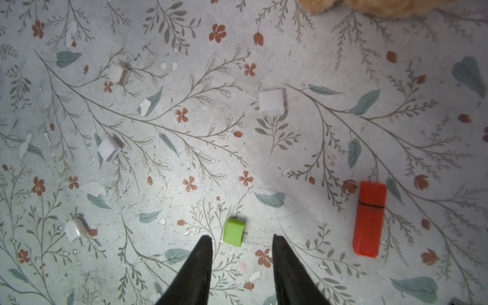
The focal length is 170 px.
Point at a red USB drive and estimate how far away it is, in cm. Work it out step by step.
Location: (370, 215)
Endpoints: (364, 255), (374, 183)
Apparent size = sqrt((374 - 364)^2 + (255 - 183)^2) = 73 px
True size: about 5.5 cm
Depth = focal length * true size / apparent size = 170 * 5.5 / 73 = 12.8 cm
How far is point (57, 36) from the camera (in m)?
0.187
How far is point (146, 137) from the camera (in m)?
0.172
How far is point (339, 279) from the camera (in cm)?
14.6
